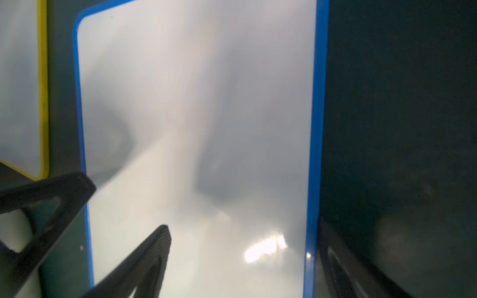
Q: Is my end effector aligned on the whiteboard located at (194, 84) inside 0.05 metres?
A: no
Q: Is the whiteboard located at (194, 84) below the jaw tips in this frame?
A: No.
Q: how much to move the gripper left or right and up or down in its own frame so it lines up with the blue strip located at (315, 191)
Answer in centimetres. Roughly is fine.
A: It's 4 centimetres right and 2 centimetres up.
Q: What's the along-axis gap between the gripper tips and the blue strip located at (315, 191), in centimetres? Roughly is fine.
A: Close to 1 centimetre.
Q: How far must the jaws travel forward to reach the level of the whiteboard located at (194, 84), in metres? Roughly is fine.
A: 0.06 metres along the approach axis.
